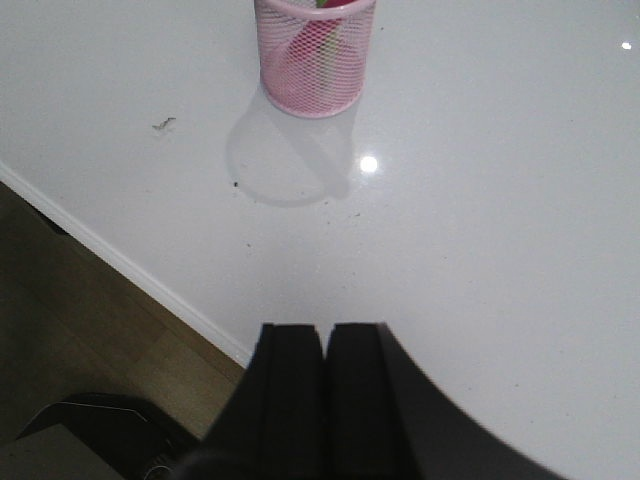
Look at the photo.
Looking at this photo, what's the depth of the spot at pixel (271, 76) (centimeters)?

35.3

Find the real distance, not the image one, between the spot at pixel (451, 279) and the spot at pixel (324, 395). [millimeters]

243

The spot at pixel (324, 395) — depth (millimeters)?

91

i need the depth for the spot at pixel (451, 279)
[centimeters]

31.9

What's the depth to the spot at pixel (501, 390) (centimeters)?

29.0

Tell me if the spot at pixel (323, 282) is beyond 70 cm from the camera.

No.

